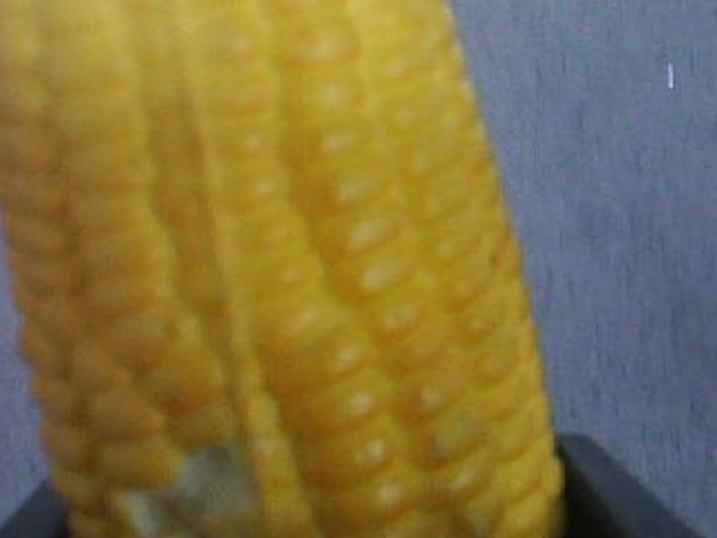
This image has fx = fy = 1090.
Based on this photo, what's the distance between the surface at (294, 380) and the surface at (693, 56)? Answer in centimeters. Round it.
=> 47 cm
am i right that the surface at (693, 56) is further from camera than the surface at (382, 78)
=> yes
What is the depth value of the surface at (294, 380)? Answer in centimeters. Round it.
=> 9 cm
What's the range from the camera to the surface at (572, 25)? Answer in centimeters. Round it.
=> 53 cm
